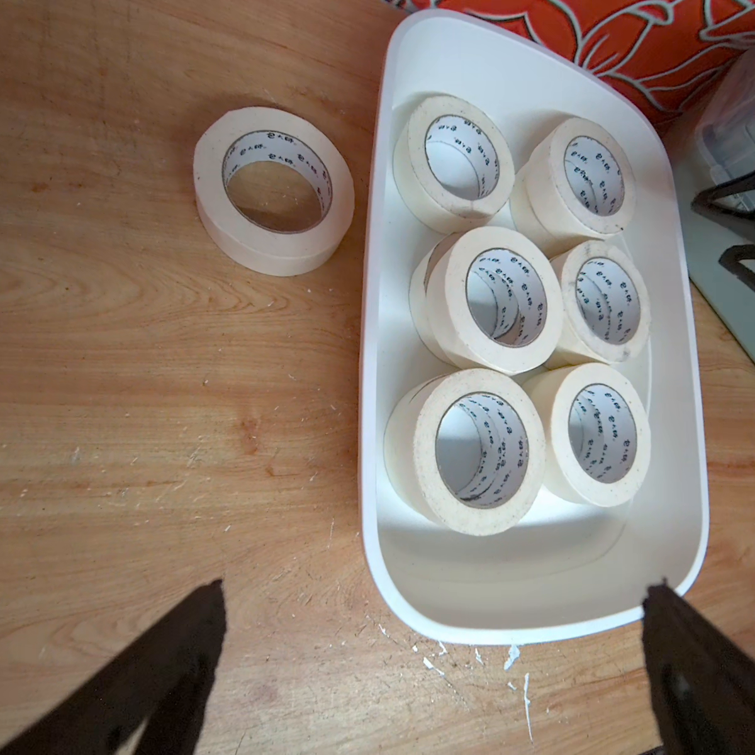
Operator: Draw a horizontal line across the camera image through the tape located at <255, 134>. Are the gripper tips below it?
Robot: Yes.
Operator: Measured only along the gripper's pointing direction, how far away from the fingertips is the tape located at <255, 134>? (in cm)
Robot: Roughly 30.1cm ahead of the tips.
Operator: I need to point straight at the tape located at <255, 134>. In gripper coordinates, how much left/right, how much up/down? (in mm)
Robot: Shift 131mm to the left and 89mm up.
